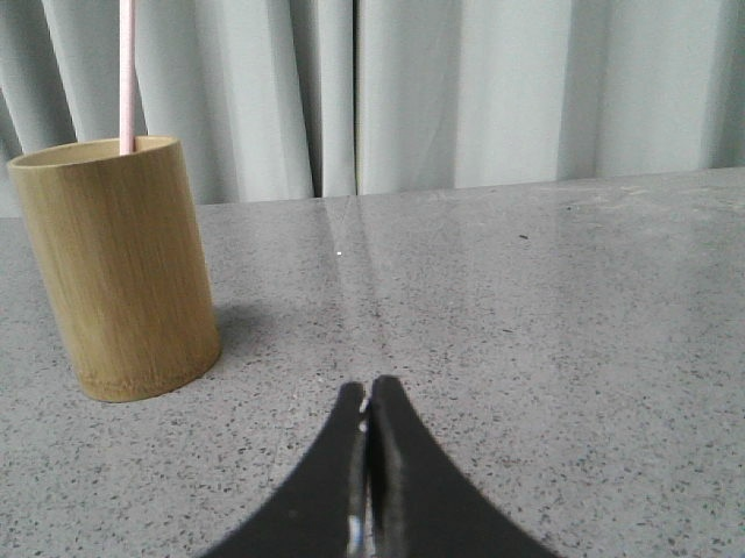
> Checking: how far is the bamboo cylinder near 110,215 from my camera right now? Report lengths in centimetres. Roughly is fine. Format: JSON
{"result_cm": 27}
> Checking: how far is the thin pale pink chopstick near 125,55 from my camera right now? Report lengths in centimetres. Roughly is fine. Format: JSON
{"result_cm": 33}
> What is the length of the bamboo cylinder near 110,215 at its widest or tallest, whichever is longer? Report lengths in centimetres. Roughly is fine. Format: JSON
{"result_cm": 15}
